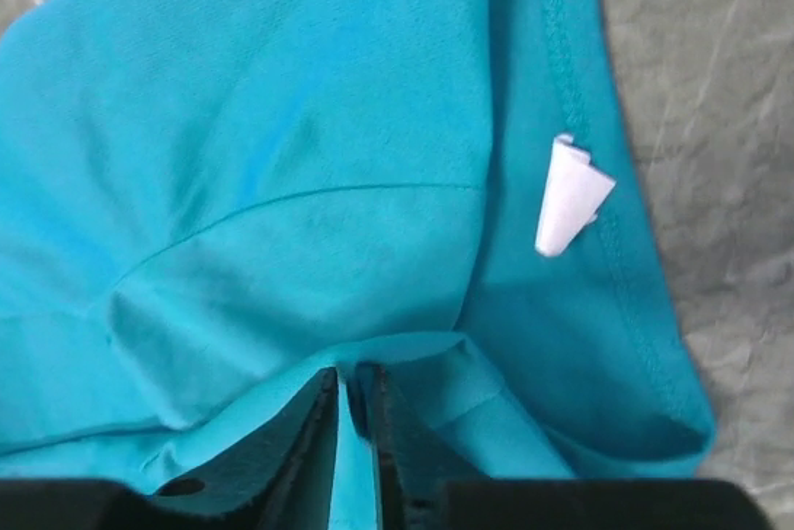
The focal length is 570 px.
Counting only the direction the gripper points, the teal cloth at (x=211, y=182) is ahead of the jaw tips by 79 mm.
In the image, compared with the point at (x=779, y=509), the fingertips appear higher.
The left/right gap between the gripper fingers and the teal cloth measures 52 mm to the left.
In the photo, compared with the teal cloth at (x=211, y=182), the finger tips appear lower.
